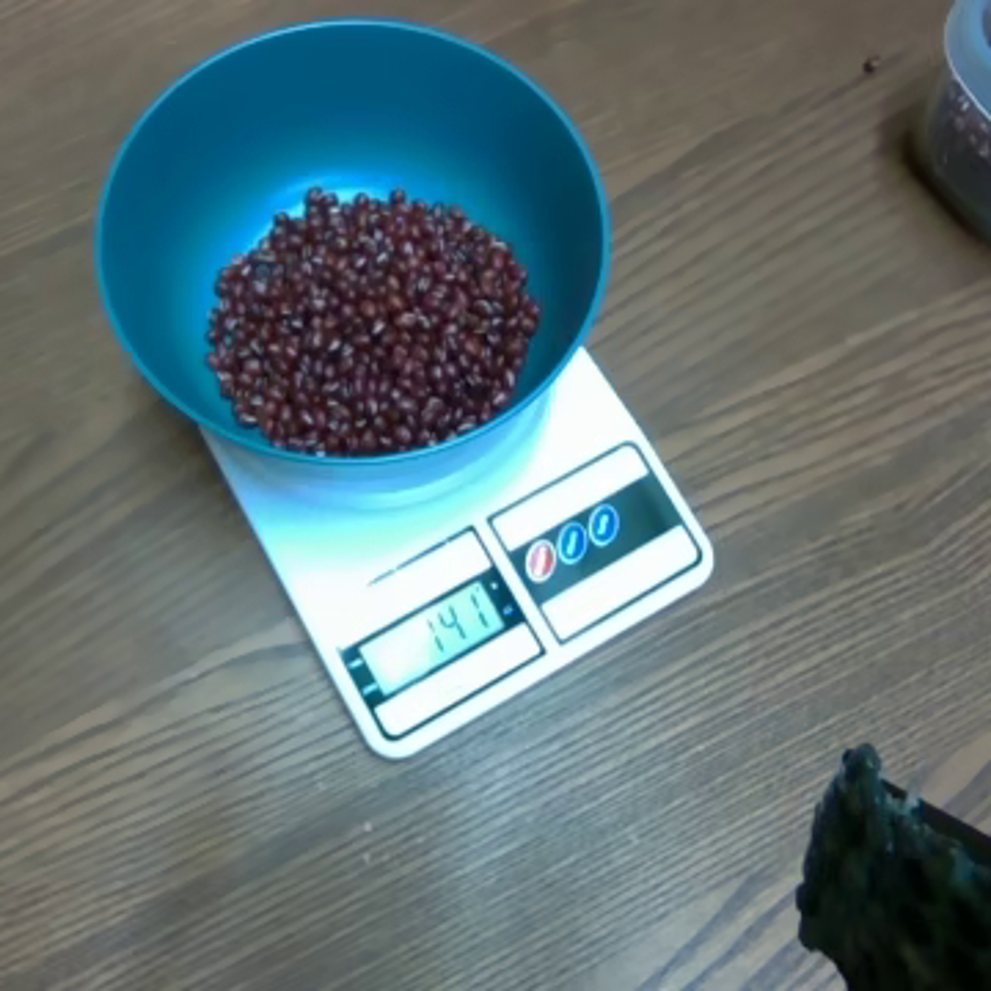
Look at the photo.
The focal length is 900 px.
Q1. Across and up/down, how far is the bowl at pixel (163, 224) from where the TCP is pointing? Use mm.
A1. 86 mm to the left and 19 mm up

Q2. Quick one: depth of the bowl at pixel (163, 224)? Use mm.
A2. 323 mm

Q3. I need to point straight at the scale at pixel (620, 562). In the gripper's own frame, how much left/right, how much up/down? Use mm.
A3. 85 mm to the right and 102 mm down

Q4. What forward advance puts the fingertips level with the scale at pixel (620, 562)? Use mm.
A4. 228 mm

